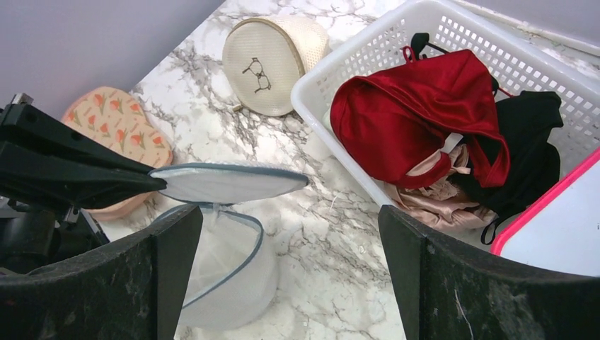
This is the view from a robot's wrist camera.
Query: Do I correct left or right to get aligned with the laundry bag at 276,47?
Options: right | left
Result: left
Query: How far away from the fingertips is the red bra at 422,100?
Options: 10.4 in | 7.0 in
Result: 10.4 in
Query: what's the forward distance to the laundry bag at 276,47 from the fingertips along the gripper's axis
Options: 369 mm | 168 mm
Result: 369 mm
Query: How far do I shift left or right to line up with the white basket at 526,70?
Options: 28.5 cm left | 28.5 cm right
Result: 28.5 cm right
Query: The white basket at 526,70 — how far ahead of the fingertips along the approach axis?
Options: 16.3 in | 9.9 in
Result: 9.9 in
